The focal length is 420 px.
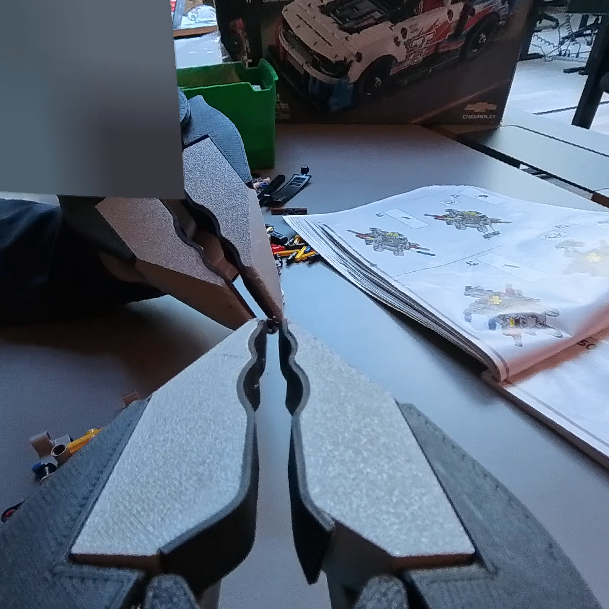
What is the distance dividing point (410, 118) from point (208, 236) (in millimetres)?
609

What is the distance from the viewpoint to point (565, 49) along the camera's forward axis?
5416mm

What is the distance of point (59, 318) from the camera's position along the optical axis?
0.32 meters

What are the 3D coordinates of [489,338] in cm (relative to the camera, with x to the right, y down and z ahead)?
(11.1, 2.4, 26.0)

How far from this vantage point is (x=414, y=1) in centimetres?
66.9

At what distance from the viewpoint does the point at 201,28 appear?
287.8 centimetres

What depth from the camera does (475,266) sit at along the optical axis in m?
0.34

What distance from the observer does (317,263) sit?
381mm

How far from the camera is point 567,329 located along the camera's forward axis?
0.26 metres

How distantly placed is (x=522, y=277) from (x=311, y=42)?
1.921 feet

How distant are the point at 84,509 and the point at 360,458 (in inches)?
2.00

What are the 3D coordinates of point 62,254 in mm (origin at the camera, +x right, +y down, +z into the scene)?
(-173, -33, 293)

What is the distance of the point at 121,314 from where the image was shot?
0.33 m

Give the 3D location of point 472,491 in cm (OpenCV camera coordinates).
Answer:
(3.0, 3.4, 7.3)

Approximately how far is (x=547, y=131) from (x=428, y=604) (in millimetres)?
749

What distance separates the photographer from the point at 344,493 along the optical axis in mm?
71
